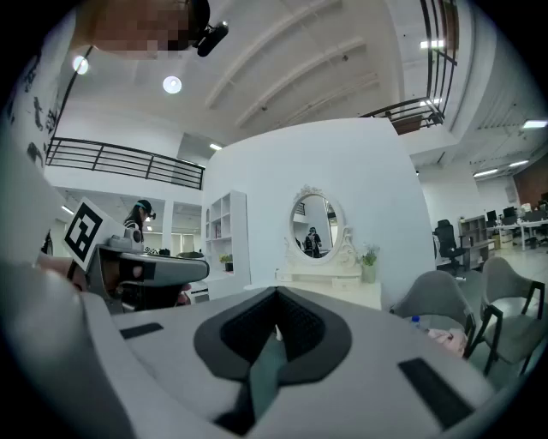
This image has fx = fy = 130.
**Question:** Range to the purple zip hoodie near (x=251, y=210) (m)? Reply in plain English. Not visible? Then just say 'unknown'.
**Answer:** unknown

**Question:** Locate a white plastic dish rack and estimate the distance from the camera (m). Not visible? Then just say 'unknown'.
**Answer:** unknown

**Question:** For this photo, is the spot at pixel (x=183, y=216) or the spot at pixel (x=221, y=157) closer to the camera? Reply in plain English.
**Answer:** Closer: the spot at pixel (x=221, y=157)

